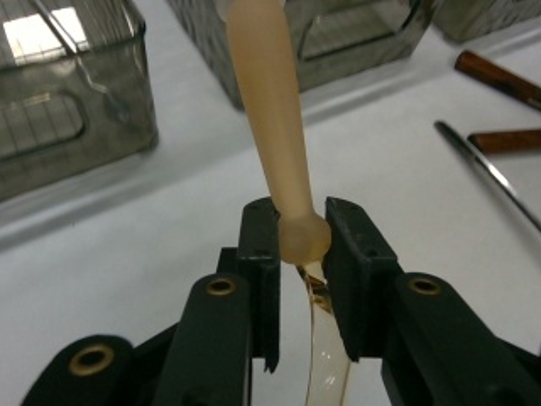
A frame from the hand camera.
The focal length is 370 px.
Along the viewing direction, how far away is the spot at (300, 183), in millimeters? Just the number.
89
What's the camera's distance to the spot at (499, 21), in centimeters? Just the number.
28.9
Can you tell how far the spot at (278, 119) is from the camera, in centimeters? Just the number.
8.9
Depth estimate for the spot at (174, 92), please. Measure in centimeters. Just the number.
23.1
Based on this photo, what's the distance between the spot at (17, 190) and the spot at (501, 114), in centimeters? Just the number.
30.8
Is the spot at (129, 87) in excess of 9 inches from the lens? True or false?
False
